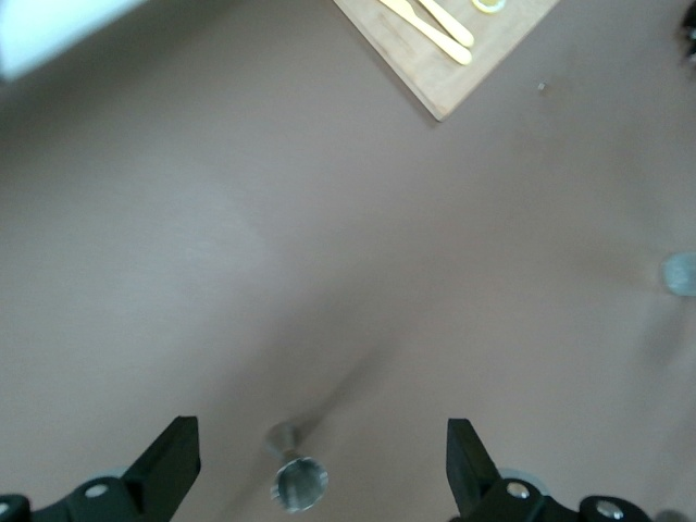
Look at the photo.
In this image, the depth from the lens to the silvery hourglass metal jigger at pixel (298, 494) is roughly 39.0 cm.
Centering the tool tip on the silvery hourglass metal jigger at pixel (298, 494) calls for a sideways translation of 4.0 cm to the left.
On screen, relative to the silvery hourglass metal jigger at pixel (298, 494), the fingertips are higher.
